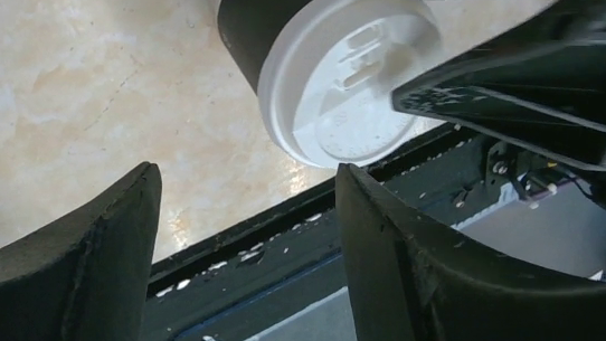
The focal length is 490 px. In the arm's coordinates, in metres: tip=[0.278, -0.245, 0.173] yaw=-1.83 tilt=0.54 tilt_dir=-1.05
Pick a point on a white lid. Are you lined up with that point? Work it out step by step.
White lid: pixel (356, 45)
Spot straight below the gripper: (138, 24)
Error right in the image ≈ 0.063 m
Error up in the image ≈ 0.021 m, after correcting for the viewing angle (in raw pixels, the point is below the landing spot)
Image right, in the arm's axes = (cos(yaw), sin(yaw)) = (cos(-1.83), sin(-1.83)) = (-0.256, -0.967)
Image up, in the arm's axes = (-sin(yaw), cos(yaw)) = (0.967, -0.256)
Move = error right · image right + error up · image up = 0.063 · (-0.256, -0.967) + 0.021 · (0.967, -0.256) = (0.004, -0.066) m
Target = tip + move = (0.278, -0.245) + (0.004, -0.066) = (0.282, -0.311) m
Length of the move = √(0.004² + (-0.066)²) = 0.066 m
Lined up (within 0.02 m)? 0.066 ≥ 0.02, so no
